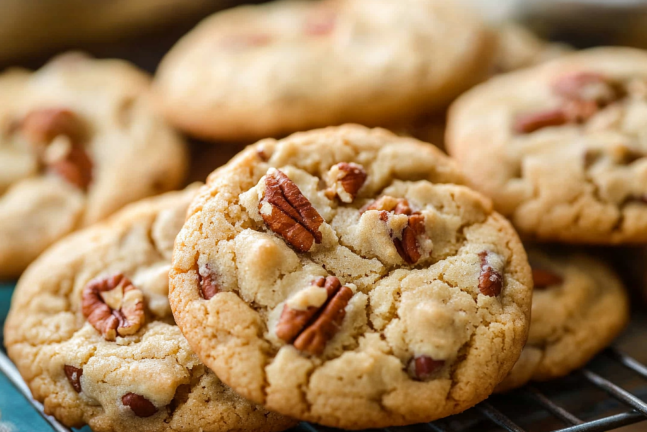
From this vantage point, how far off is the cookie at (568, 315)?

205 mm.

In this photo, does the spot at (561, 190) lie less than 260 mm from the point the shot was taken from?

Yes.

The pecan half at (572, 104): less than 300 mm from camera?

Yes.

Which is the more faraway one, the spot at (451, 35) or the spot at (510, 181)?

The spot at (451, 35).

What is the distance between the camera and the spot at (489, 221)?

193 mm.

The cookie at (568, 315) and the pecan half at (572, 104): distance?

54 mm.

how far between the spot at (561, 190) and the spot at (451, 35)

65 mm.

